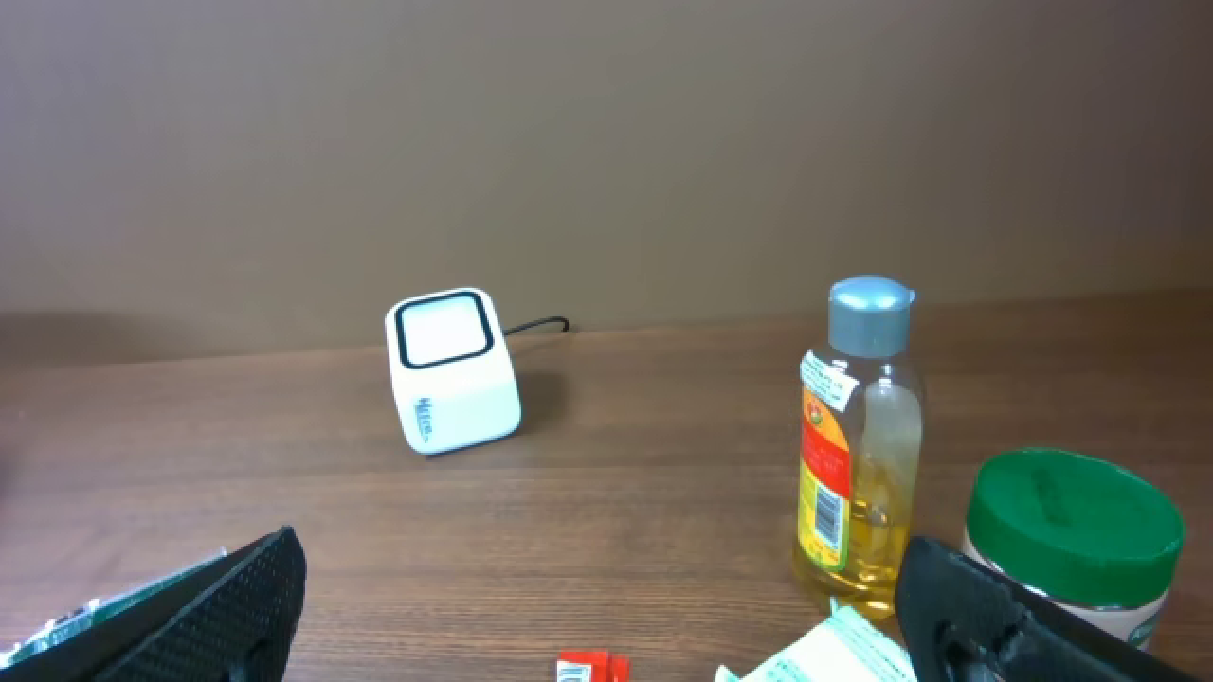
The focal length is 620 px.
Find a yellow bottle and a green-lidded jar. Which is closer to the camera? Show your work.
Yellow bottle: pixel (857, 455), depth ≈ 26.7 cm
Green-lidded jar: pixel (1071, 540), depth ≈ 20.9 cm
Comparison: 20.9 < 26.7
Answer: green-lidded jar
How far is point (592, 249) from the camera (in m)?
0.611
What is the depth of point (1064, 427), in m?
0.408
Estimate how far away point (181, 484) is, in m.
0.466
